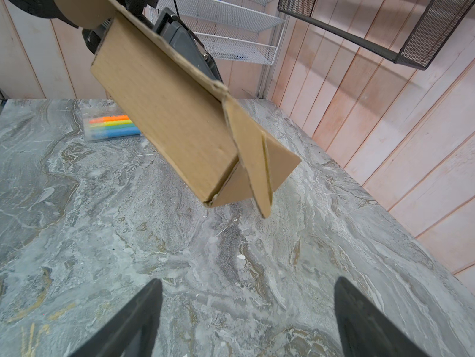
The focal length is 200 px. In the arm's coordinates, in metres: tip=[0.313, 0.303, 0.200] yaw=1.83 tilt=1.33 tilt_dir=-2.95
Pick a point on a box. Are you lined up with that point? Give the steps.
Box: pixel (167, 123)
Where the gripper would land if it went straight down: below the image
Error right in the image ≈ -0.056 m
Error up in the image ≈ 0.078 m
Image right, in the arm's axes = (cos(yaw), sin(yaw)) = (cos(1.83), sin(1.83)) = (-0.256, 0.967)
Image up, in the arm's axes = (-sin(yaw), cos(yaw)) = (-0.967, -0.256)
Move = error right · image right + error up · image up = -0.056 · (-0.256, 0.967) + 0.078 · (-0.967, -0.256) = (-0.061, -0.074) m
Goal = tip + move = (0.313, 0.303) + (-0.061, -0.074) = (0.252, 0.229) m
Distance to move = √((-0.061)² + (-0.074)²) = 0.096 m
Lined up (within 0.02 m)? 0.096 ≥ 0.02, so no
